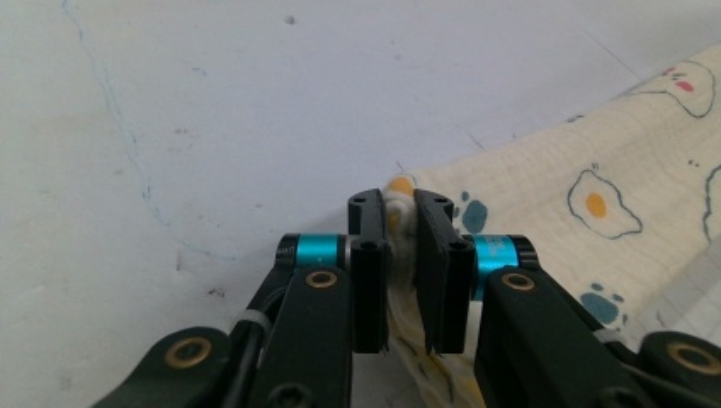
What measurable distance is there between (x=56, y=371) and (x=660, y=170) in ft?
0.77

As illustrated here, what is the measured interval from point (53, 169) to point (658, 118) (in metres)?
0.25

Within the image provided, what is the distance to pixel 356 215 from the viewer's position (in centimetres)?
9.3

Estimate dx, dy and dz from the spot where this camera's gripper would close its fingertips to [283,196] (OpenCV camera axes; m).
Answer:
(-0.038, -0.010, 0.022)

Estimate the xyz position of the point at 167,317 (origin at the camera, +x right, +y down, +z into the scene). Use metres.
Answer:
(-0.056, 0.033, 0.107)

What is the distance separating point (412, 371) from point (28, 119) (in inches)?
6.11

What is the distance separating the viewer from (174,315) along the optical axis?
108 mm

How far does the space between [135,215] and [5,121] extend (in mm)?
60

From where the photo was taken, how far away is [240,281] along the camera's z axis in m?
0.12

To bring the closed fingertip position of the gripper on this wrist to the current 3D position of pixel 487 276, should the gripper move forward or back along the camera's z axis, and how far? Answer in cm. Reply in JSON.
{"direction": "back", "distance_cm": 3.7}

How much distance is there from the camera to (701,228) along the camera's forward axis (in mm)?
161

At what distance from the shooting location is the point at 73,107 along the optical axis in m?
0.14

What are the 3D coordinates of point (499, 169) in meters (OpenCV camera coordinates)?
(0.048, -0.012, 0.129)

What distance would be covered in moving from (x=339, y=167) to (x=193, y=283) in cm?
6.7

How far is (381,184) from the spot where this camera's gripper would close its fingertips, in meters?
0.04

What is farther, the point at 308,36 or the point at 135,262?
the point at 308,36

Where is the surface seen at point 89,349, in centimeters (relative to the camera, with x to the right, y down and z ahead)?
(-7.4, 3.9, 9.9)

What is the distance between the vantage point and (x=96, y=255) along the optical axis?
0.366 ft

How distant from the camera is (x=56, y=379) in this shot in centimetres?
9.4

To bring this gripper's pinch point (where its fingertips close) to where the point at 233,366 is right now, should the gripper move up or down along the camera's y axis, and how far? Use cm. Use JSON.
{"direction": "down", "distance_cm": 1.7}

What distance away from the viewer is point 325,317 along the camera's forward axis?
0.06m

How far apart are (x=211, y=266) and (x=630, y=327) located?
140 millimetres

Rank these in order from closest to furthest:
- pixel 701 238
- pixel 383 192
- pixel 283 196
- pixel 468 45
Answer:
pixel 383 192, pixel 283 196, pixel 701 238, pixel 468 45

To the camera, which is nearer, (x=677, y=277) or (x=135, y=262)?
(x=135, y=262)

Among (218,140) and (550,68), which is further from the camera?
(550,68)

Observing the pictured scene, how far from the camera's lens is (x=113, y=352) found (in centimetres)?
10.0

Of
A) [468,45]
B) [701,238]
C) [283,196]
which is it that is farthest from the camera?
[468,45]
